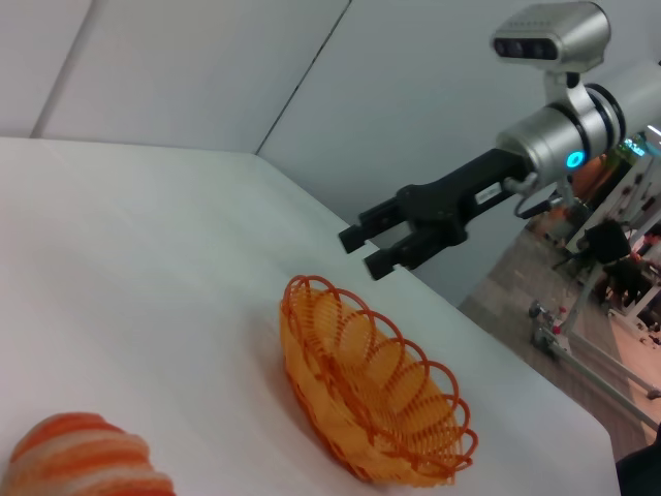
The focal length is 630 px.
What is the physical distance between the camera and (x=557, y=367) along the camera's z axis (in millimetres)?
3438

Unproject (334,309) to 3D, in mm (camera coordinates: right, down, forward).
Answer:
(8, 45, 484)

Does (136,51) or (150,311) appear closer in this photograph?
(150,311)

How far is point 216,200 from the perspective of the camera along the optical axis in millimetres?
656

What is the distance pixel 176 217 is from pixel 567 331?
3689 mm

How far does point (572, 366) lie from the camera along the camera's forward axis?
3.593m

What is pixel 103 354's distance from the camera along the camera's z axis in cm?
35.5

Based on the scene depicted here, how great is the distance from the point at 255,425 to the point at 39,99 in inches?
12.63

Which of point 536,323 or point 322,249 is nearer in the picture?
point 322,249

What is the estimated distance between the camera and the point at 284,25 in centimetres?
73.7

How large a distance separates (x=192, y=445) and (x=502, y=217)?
25.33 inches

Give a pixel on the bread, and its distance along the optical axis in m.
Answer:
[88,459], 0.220 m

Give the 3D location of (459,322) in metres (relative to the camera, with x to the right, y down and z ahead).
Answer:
(0.168, 0.090, 0.784)

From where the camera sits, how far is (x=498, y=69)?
2.670ft

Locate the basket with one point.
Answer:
(372, 397)

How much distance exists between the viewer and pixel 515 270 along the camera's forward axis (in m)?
4.749

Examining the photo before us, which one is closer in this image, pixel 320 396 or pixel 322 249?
pixel 320 396

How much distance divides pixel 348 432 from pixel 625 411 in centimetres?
358.8

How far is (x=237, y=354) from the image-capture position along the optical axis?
1.423 feet
